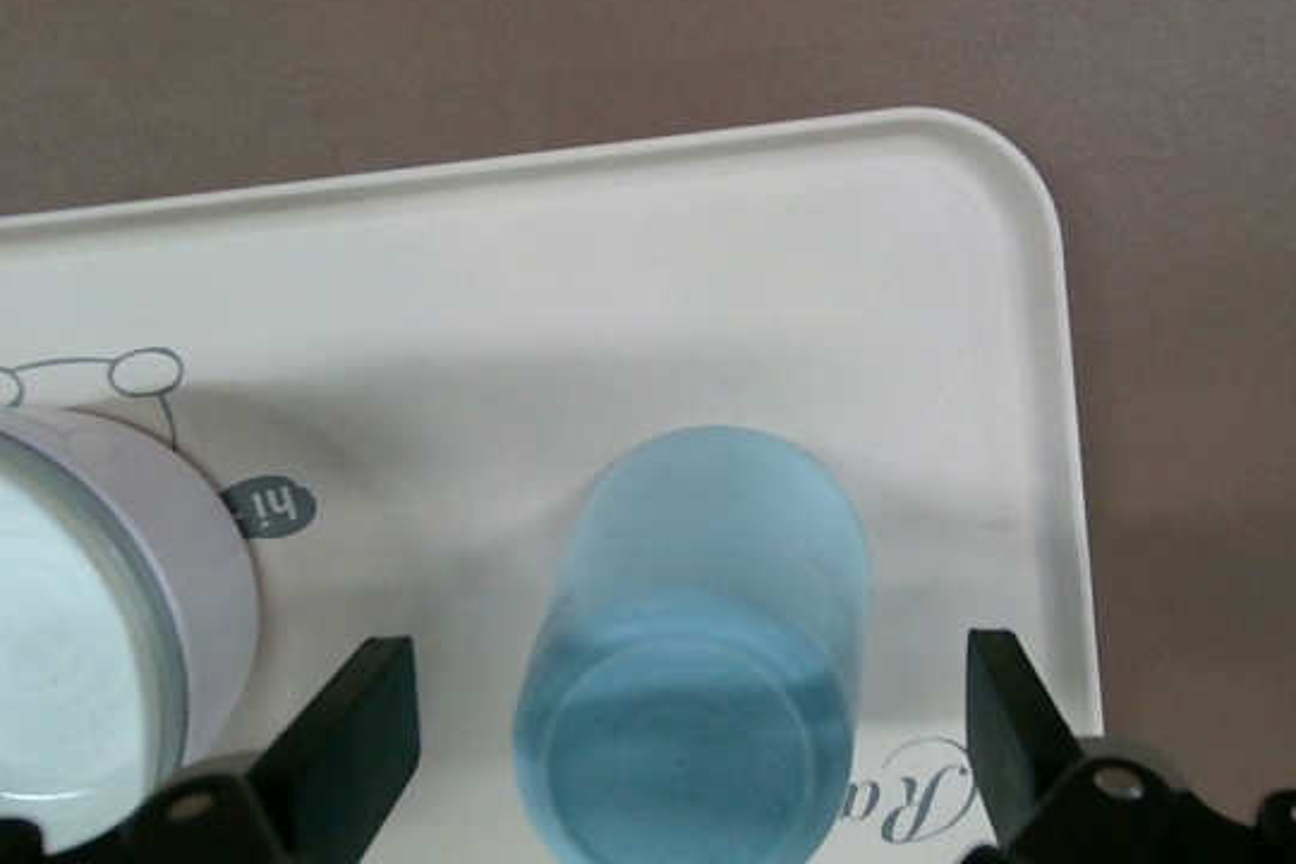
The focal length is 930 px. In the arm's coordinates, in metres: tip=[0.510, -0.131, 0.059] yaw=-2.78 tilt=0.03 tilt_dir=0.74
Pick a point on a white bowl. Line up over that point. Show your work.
White bowl: at (116, 566)
Going straight down, the gripper lands at: (696, 650)
Gap right in the picture ≈ -0.113 m
Gap up in the picture ≈ 0.012 m
Picture right, in the arm's axes = (cos(yaw), sin(yaw)) = (cos(-2.78), sin(-2.78)) = (-0.935, -0.354)
Picture up, in the arm's axes = (-sin(yaw), cos(yaw)) = (0.354, -0.935)
Move = gap right · picture right + gap up · picture up = -0.113 · (-0.935, -0.354) + 0.012 · (0.354, -0.935) = (0.110, 0.029) m
New position = tip + move = (0.510, -0.131) + (0.110, 0.029) = (0.620, -0.102) m
Distance to move = √(0.110² + 0.029²) = 0.114 m
Lined up already (within 0.02 m)? 0.114 ≥ 0.02, so no
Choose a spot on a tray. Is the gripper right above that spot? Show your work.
Tray: at (403, 360)
Going straight down, the gripper lands at: (696, 650)
Gap right in the picture ≈ -0.077 m
Gap up in the picture ≈ 0.042 m
Picture right, in the arm's axes = (cos(yaw), sin(yaw)) = (cos(-2.78), sin(-2.78)) = (-0.935, -0.354)
Picture up, in the arm's axes = (-sin(yaw), cos(yaw)) = (0.354, -0.935)
Move = gap right · picture right + gap up · picture up = -0.077 · (-0.935, -0.354) + 0.042 · (0.354, -0.935) = (0.087, -0.012) m
New position = tip + move = (0.510, -0.131) + (0.087, -0.012) = (0.597, -0.143) m
Distance to move = √(0.087² + (-0.012)²) = 0.088 m
Lined up (within 0.02 m)? 0.088 ≥ 0.02, so no
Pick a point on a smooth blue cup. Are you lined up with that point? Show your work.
Smooth blue cup: at (691, 683)
Going straight down, the gripper lands at: (696, 650)
Gap right in the picture ≈ 0.002 m
Gap up in the picture ≈ 0.008 m (measured in the arm's xy plane; from this camera angle, the point appears below the landing spot)
Picture right, in the arm's axes = (cos(yaw), sin(yaw)) = (cos(-2.78), sin(-2.78)) = (-0.935, -0.354)
Picture up, in the arm's axes = (-sin(yaw), cos(yaw)) = (0.354, -0.935)
Move = gap right · picture right + gap up · picture up = 0.002 · (-0.935, -0.354) + 0.008 · (0.354, -0.935) = (0.001, -0.008) m
New position = tip + move = (0.510, -0.131) + (0.001, -0.008) = (0.511, -0.139) m
Distance to move = √(0.001² + (-0.008)²) = 0.008 m
Lined up (within 0.02 m)? 0.008 < 0.02, so yes
